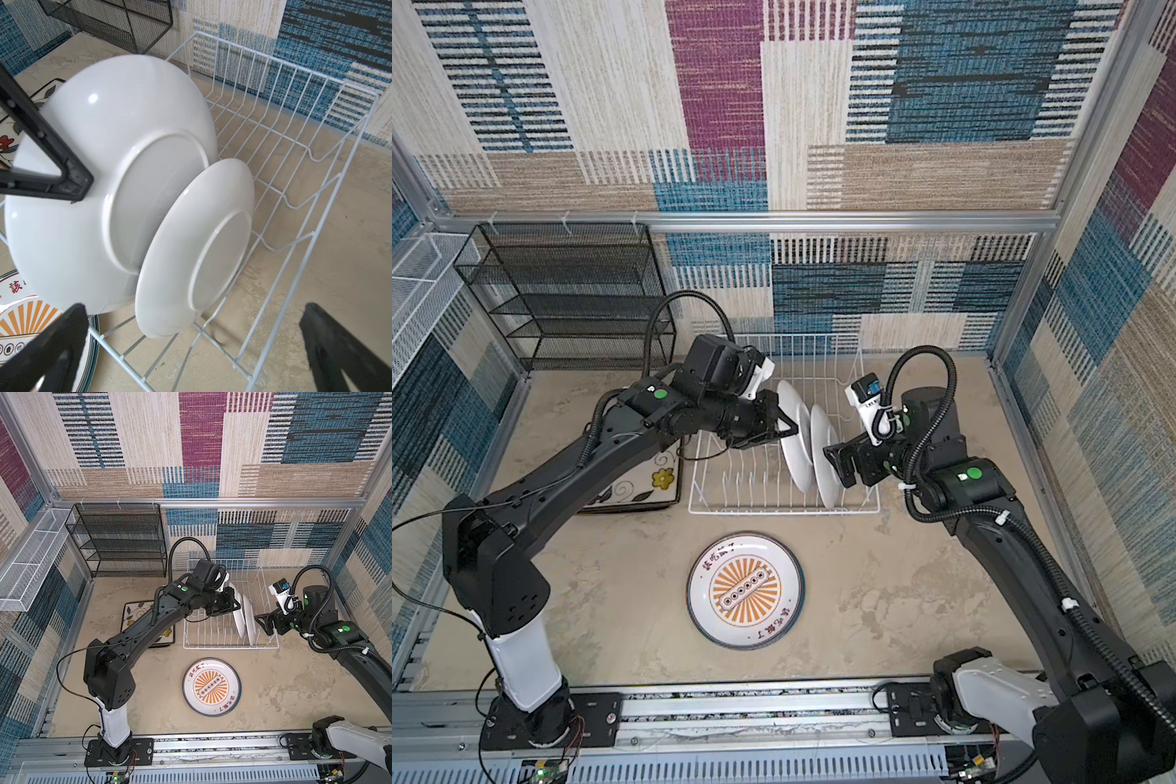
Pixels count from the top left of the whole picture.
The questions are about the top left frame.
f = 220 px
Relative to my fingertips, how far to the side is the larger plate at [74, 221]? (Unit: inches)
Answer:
Left: 2.6in
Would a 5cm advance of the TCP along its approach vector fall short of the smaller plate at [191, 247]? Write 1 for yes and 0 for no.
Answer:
1
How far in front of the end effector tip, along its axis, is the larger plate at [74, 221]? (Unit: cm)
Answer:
4.5cm
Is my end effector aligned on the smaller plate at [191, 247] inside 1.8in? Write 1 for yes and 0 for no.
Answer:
1
